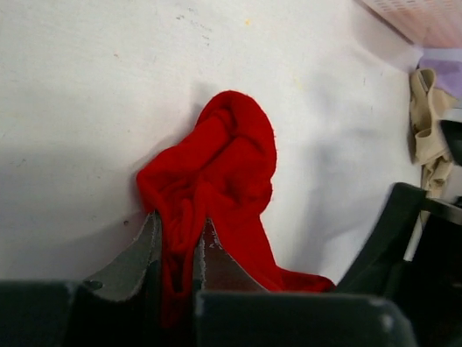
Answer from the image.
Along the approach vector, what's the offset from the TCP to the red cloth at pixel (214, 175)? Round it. Around 3 centimeters to go.
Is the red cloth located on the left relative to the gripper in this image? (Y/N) N
